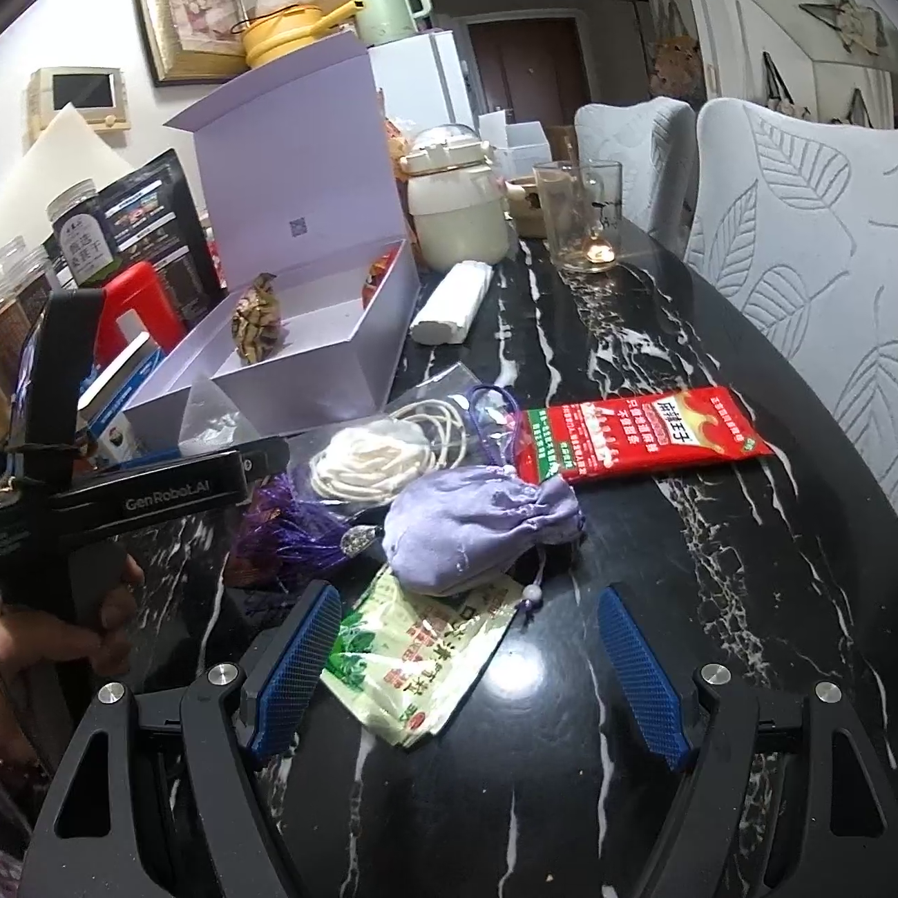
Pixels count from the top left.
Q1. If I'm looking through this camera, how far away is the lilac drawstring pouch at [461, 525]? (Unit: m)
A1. 0.15 m

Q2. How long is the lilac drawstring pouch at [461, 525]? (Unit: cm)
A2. 7 cm

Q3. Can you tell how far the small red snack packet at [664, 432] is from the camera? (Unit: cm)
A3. 20 cm

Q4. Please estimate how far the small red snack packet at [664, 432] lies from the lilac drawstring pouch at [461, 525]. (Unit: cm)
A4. 12 cm

